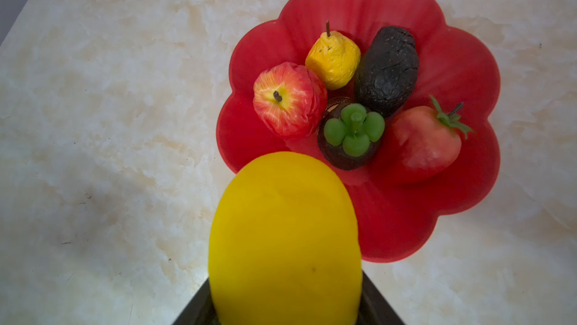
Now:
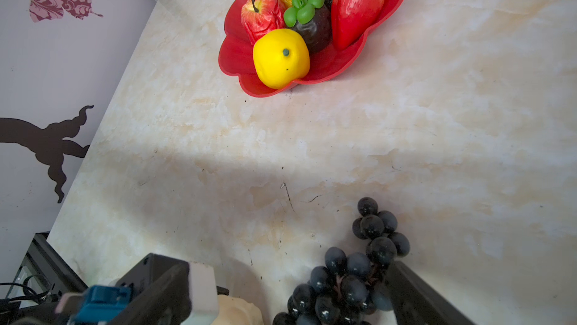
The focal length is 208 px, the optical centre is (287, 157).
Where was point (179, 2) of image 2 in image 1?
out of view
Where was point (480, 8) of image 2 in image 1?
[531, 197]
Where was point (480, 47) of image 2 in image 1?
[520, 246]
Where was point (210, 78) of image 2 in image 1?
[189, 113]
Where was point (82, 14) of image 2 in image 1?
out of view
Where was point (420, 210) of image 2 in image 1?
out of view
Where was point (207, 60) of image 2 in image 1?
[184, 77]
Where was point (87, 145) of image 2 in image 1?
out of view
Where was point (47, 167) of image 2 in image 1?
out of view
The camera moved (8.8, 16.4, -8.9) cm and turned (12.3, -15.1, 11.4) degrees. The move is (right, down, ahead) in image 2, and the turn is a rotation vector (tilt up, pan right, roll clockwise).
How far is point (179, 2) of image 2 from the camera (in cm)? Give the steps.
Match in image 1: out of view, so can't triangulate
Depth ≈ 55.1 cm
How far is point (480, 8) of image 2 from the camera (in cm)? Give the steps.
Match in image 1: (531, 197)
Lens distortion: small, but non-square pixels can throw off triangulation
Depth ≈ 21.6 cm
